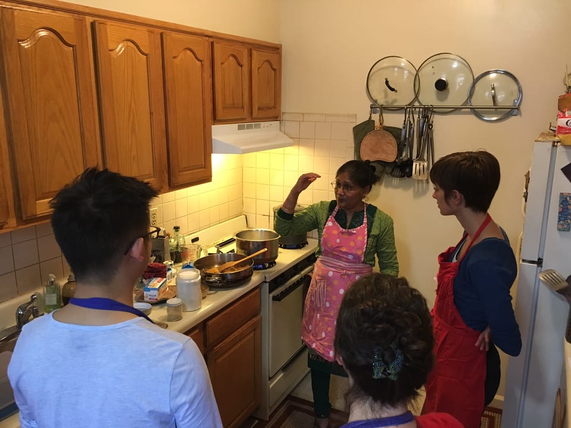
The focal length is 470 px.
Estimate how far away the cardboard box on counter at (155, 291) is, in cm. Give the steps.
Opposite edges: (143, 289), (167, 289)
Actual size: about 10.9 cm
Size in pixels = 167 - 143 = 24 px
Distance from the camera = focal length * actual size / size in pixels = 470 * 10.9 / 24 = 213.5 cm
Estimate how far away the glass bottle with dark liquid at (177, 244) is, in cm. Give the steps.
Opposite edges: (177, 225), (177, 263)
Actual size: about 21.4 cm
Size in pixels = 263 - 225 = 38 px
Distance from the camera = focal length * actual size / size in pixels = 470 * 21.4 / 38 = 264.7 cm
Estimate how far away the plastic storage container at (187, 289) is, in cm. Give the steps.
Opposite edges: (187, 268), (190, 311)
Actual size: about 19.5 cm
Size in pixels = sqrt((190 - 187)^2 + (311 - 268)^2) = 43 px
Distance from the camera = focal length * actual size / size in pixels = 470 * 19.5 / 43 = 213.1 cm
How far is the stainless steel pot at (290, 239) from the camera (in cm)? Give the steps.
Opposite edges: (299, 205), (299, 248)
Actual size: about 27.6 cm
Size in pixels = 248 - 205 = 43 px
Distance from the camera = focal length * actual size / size in pixels = 470 * 27.6 / 43 = 301.7 cm
